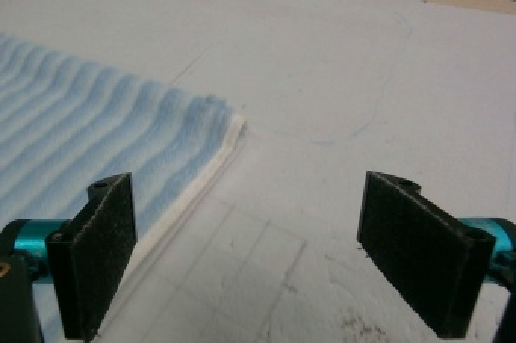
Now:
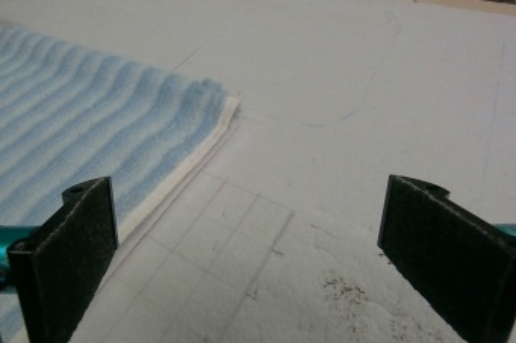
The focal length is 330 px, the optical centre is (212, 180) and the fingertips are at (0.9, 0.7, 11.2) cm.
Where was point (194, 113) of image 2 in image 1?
[197, 132]
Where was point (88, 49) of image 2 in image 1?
[83, 60]
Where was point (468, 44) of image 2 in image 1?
[482, 49]
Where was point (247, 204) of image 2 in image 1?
[256, 233]
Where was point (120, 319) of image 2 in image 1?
out of view
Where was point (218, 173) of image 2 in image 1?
[225, 198]
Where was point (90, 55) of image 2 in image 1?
[85, 67]
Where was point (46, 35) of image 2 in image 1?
[38, 44]
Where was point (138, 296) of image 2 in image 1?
[144, 340]
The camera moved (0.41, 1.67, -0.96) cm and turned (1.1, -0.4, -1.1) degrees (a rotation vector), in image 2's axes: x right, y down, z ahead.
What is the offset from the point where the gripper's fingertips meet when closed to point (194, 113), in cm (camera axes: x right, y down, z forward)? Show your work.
Match in image 1: (197, 132)
Lens distortion: small
Without the rotation = (197, 132) rotated by (-1.1, 0.4, 1.1) degrees = (200, 138)
Disparity in y = 138 − 113 = 25 px
Pixels from centre = 138 − 180 = -42 px
Depth = (focal length × move down − pixels from centre × move ahead) ÷ disparity = (330 × 1.67 − (-42) × (-0.96)) ÷ 25 = (551.1 − 40.32) ÷ 25 = 510.78 ÷ 25 = 20.4 cm
Right of the camera = (x − centre x) × depth ÷ focal length = (194 − 212) × 20.4 ÷ 330 = -1.1 cm
Down from the camera = (y − centre y) × depth ÷ focal length = (113 − 180) × 20.4 ÷ 330 = -4.1 cm
Offset = (right, down, depth) − fingertips = (-1.1, -4.1, 20.4) − (0.9, 0.7, 11.2) = (-2.0, -4.8, 9.2) cm
Would closing now pinch that exact spot? no
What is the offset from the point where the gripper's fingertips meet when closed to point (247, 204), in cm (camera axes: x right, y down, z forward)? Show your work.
Match in image 1: (256, 233)
Lens distortion: small
Without the rotation = (256, 233) rotated by (-1.1, 0.4, 1.1) degrees = (257, 240)
Disparity in y = 240 − 204 = 36 px
Pixels from centre = 240 − 180 = 60 px
Depth = (focal length × move down − pixels from centre × move ahead) ÷ disparity = (330 × 1.67 − 60 × (-0.96)) ÷ 36 = (551.1 − (-57.6)) ÷ 36 = 608.7 ÷ 36 = 16.9 cm
Right of the camera = (x − centre x) × depth ÷ focal length = (247 − 212) × 16.9 ÷ 330 = 1.8 cm
Down from the camera = (y − centre y) × depth ÷ focal length = (204 − 180) × 16.9 ÷ 330 = 1.2 cm
Offset = (right, down, depth) − fingertips = (1.8, 1.2, 16.9) − (0.9, 0.7, 11.2) = (0.9, 0.5, 5.7) cm
Would closing now pinch that exact spot? no
